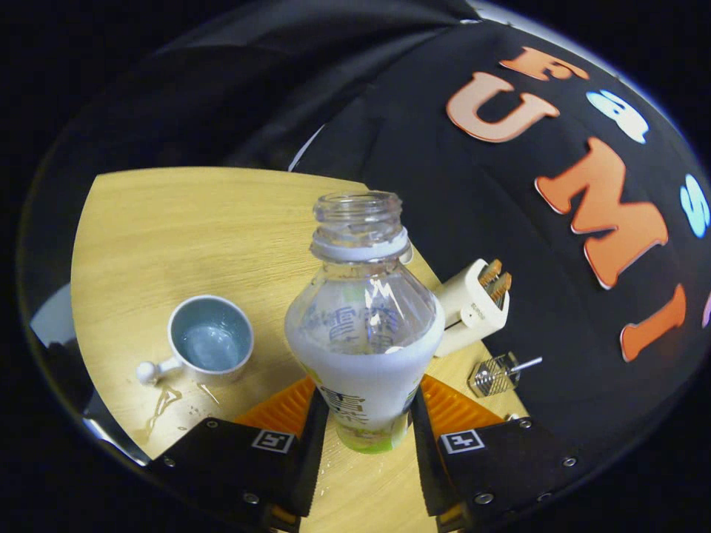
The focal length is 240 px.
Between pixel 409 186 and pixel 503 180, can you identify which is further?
pixel 409 186

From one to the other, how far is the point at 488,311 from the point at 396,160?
64.1 centimetres

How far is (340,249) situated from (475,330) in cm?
35.1

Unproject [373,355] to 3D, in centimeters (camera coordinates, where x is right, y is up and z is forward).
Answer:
(0.6, -3.3, 7.3)

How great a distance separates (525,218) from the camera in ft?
1.57

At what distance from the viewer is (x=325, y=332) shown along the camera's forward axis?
79mm

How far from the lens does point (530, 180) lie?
45.0cm

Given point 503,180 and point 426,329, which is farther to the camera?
point 503,180

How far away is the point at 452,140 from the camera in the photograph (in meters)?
0.58

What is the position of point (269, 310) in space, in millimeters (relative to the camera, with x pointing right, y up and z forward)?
(-122, -70, 324)

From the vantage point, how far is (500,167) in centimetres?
50.2

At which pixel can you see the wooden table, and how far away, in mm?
(188, 223), 334 mm

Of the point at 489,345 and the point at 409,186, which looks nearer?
the point at 489,345

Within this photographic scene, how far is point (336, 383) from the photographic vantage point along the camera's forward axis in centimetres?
8.0

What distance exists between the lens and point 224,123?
0.61 metres

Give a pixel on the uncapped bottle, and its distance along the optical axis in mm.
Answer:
[366,326], 77 mm

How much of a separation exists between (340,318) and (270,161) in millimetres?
1061

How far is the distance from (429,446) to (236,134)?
1009 mm

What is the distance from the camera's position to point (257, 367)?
0.828 feet
